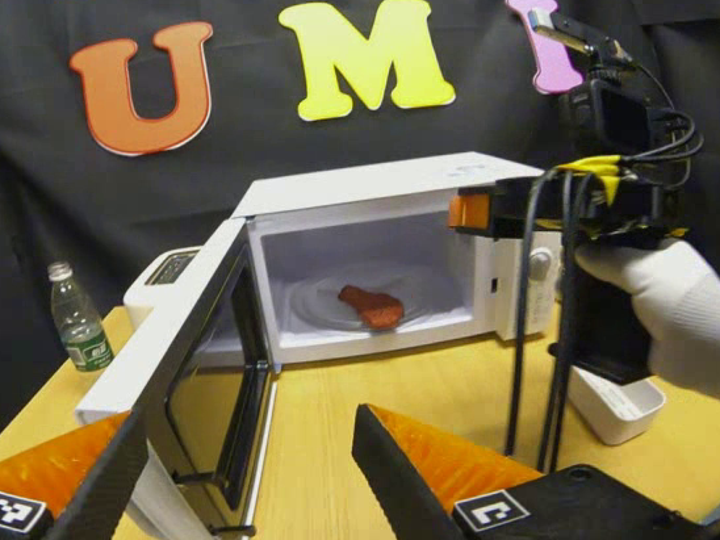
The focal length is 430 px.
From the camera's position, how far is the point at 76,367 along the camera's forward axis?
43.5cm

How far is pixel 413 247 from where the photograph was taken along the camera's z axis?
716 mm

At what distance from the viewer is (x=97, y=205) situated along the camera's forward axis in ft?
2.324

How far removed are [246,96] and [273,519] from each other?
0.780 m

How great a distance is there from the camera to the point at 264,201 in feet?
1.599

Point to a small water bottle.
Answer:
[79, 319]

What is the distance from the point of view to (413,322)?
0.559 meters

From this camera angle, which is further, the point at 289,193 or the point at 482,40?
the point at 482,40

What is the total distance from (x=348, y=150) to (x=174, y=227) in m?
0.396

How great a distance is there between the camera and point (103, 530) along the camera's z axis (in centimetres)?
8.0

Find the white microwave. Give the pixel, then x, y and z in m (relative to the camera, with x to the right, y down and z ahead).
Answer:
(380, 192), at (0.025, -0.098, 0.468)

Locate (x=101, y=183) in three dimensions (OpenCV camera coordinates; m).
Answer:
(-0.505, -0.191, 0.698)

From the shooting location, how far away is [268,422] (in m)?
0.440

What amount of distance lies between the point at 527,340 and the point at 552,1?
2.959 ft

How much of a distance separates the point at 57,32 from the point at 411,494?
39.42 inches

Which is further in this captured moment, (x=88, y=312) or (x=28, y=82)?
(x=28, y=82)

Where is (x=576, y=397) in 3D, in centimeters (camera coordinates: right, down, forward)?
(25.3, 16.5, 41.5)

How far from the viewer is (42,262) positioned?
0.715 m

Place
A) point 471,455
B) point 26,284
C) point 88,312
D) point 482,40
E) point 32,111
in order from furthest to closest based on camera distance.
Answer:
point 482,40, point 26,284, point 32,111, point 88,312, point 471,455

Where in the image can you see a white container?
[619, 406]
